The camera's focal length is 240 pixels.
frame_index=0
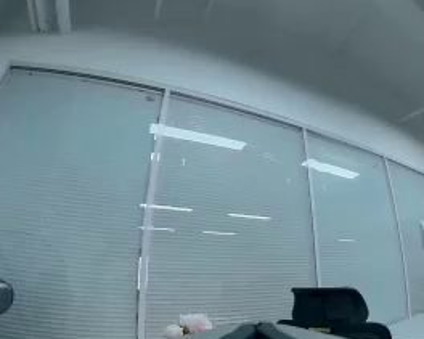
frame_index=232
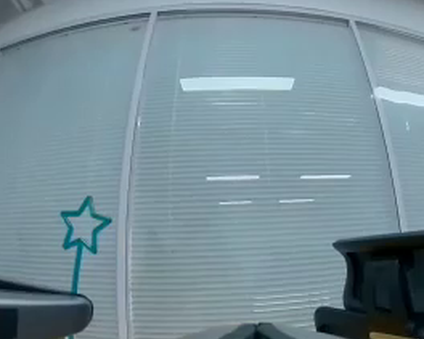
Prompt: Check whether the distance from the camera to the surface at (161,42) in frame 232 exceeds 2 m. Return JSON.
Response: {"result": false}

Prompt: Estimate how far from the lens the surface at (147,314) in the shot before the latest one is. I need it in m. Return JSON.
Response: {"result_m": 1.10}

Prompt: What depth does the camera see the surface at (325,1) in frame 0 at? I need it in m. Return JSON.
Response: {"result_m": 2.10}

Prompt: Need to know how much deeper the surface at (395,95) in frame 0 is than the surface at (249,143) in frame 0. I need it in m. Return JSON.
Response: {"result_m": 1.17}

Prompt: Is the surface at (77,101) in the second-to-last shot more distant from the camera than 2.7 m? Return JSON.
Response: {"result": false}

